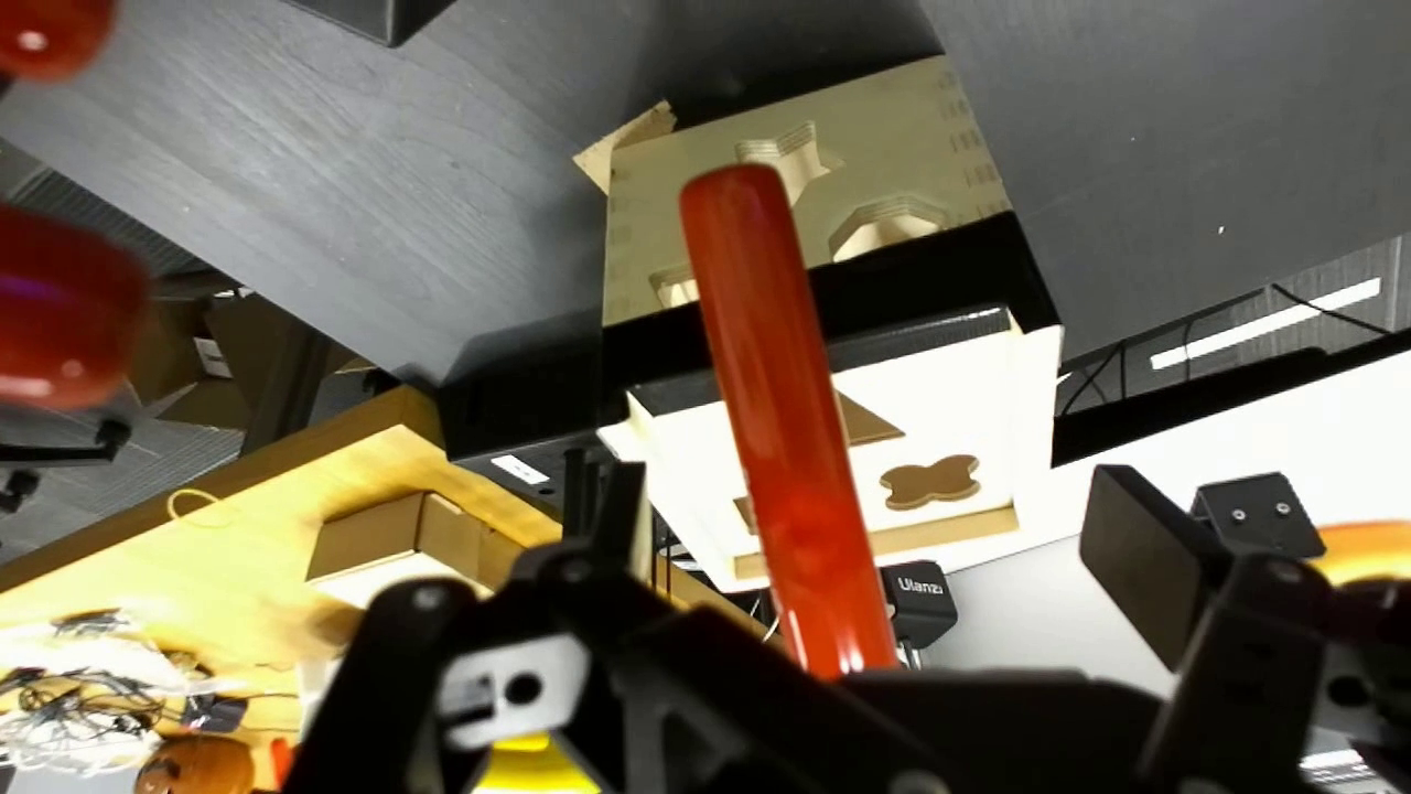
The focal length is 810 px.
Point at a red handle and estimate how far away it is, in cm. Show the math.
Location: (736, 222)
Opposite edges: (734, 435), (838, 410)
Span in the image = √((838 − 734)² + (435 − 410)²) = 107 px
Real span ≈ 1.9 cm
Distance from the camera = focal length × real span ÷ span in the image = 810 × 1.9 ÷ 107 = 14.4 cm
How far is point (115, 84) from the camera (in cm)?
31.2
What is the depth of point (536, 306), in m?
0.42
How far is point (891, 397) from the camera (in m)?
0.27
